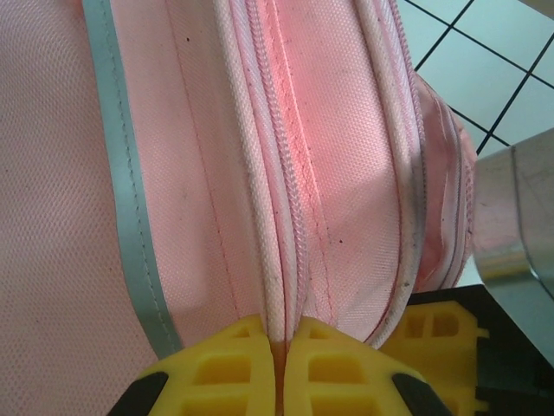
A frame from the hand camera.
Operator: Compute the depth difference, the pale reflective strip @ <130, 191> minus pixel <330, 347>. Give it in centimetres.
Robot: 2.3 cm
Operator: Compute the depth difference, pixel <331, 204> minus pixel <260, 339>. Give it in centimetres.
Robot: 2.6 cm
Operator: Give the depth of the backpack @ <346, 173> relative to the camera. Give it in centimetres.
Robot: 10.0 cm
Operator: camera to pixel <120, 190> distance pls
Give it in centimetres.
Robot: 9.5 cm
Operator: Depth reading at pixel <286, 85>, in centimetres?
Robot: 9.4 cm
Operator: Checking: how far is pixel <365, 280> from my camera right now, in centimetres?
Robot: 10.4 cm
